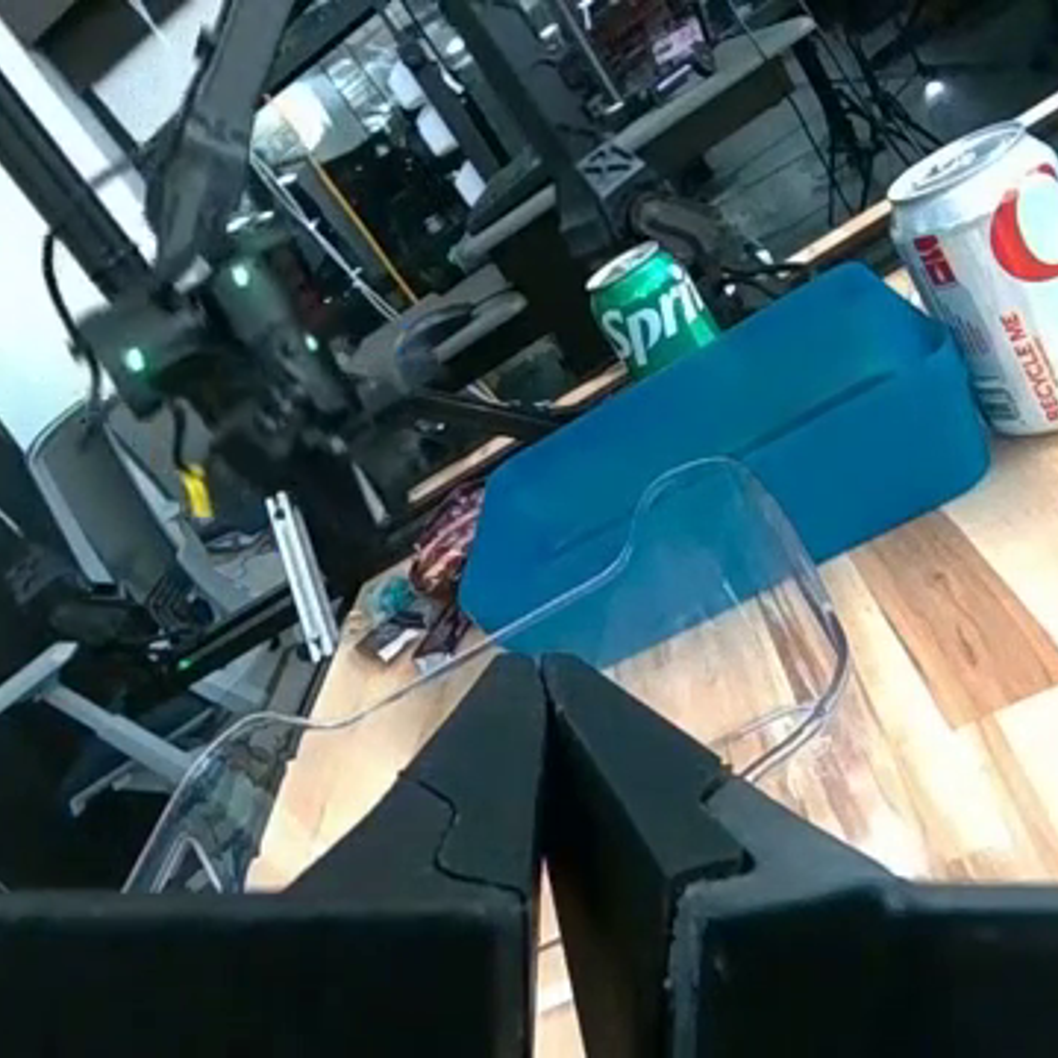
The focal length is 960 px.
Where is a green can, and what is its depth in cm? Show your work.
Location: (656, 324)
Edge pixels: (602, 332), (692, 283)
Span in the image = √((692 - 602)² + (332 - 283)²) = 102 px
Real span ≈ 6.5 cm
Distance from the camera = focal length · real span / span in the image = 960 · 6.5 / 102 = 61.2 cm
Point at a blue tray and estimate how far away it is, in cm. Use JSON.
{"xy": [839, 436], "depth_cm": 40.6}
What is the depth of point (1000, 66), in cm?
320.0
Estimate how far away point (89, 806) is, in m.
1.981
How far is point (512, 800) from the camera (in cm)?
7.1
